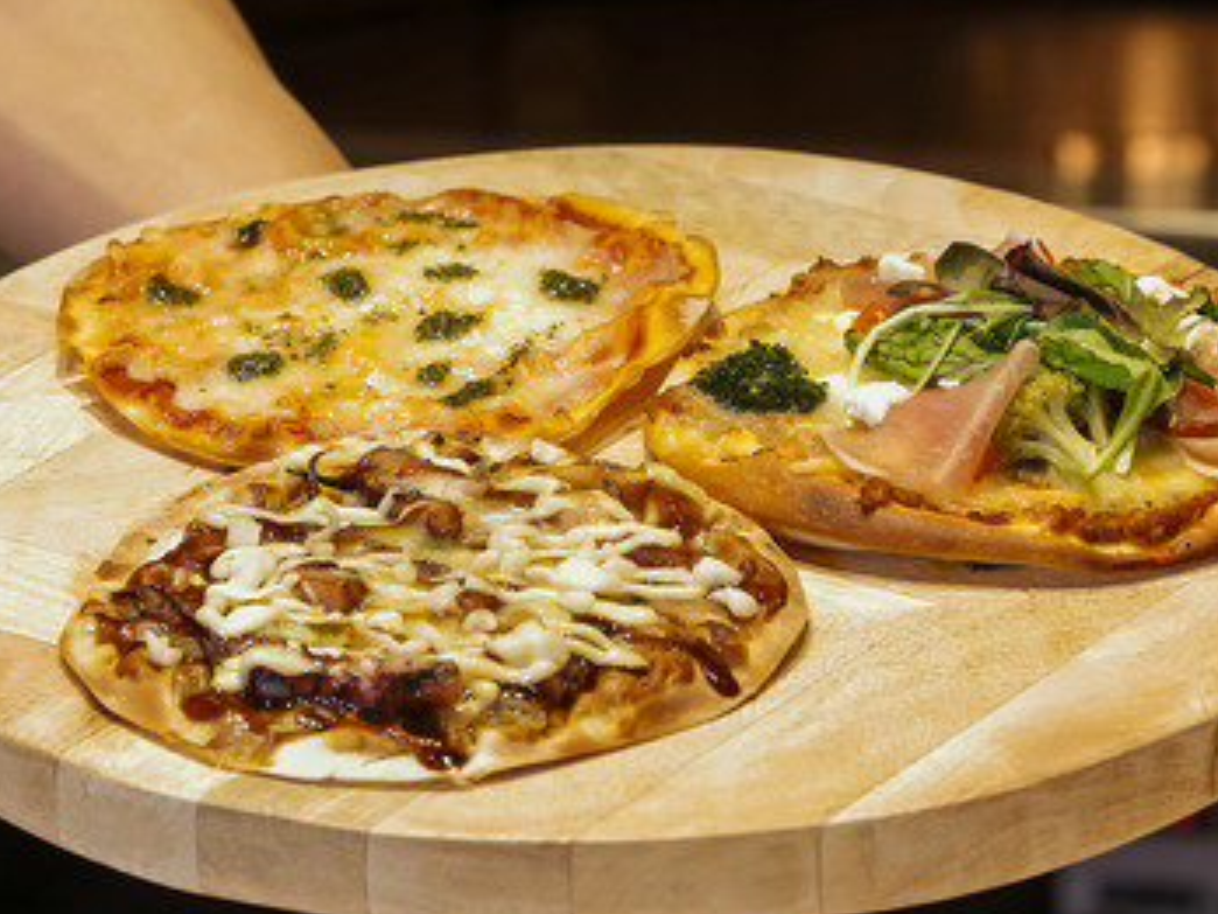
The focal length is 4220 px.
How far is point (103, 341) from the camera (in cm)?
107.9
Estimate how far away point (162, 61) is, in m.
1.20
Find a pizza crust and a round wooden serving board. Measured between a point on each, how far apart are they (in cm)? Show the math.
Pizza crust: at (397, 754), depth: about 89.2 cm
Round wooden serving board: at (663, 821), depth: about 86.7 cm
Offset across the image: about 5.5 cm
Depth offset = 89.2 - 86.7 = 2.5 cm
Total distance = sqrt(offset across the image^2 + depth offset^2) = sqrt(5.5^2 + 2.5^2) = 6.0 cm
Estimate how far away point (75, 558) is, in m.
0.99
